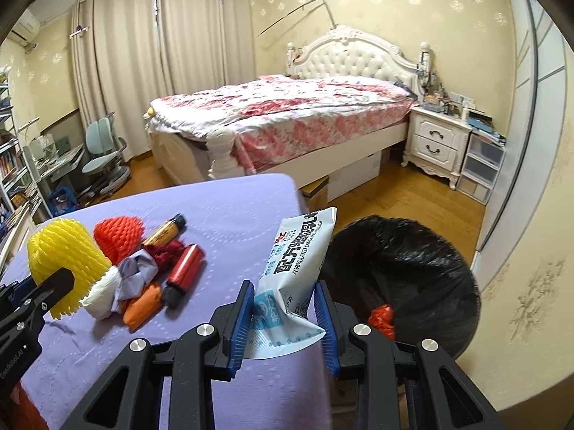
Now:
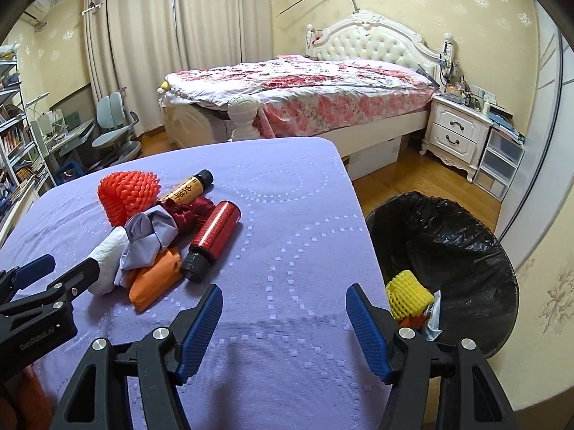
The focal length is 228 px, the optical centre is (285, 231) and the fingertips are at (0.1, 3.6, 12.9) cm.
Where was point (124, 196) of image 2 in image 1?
[115, 240]
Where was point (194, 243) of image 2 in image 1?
[169, 279]
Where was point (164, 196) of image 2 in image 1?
[147, 238]
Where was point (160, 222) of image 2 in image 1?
[143, 264]
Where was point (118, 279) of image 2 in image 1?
[115, 307]
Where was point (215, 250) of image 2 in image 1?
[185, 284]
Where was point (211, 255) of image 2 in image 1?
[182, 288]
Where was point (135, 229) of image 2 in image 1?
[125, 270]
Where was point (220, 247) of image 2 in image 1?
[189, 282]
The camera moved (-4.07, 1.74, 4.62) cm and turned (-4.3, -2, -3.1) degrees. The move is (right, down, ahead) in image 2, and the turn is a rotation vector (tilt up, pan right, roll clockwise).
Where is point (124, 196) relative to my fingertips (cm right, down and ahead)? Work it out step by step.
Match in image 1: (115, 240)
Lens distortion: too large to triangulate
Depth by eye ≈ 17.7 cm
Right of the camera ≈ -15.3 cm
Down from the camera ≈ -3.3 cm
From the fingertips = (right, down, depth) - fingertips = (-15.3, -3.3, 17.7) - (0.1, 3.6, 12.9) = (-15.4, -6.9, 4.8) cm
Between the fingers? no
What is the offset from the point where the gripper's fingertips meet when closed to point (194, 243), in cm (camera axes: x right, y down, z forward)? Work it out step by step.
Match in image 1: (169, 279)
Lens distortion: too large to triangulate
Depth by eye ≈ 15.7 cm
Right of the camera ≈ -6.6 cm
Down from the camera ≈ 0.8 cm
From the fingertips = (right, down, depth) - fingertips = (-6.6, 0.8, 15.7) - (0.1, 3.6, 12.9) = (-6.7, -2.8, 2.8) cm
Between the fingers? no
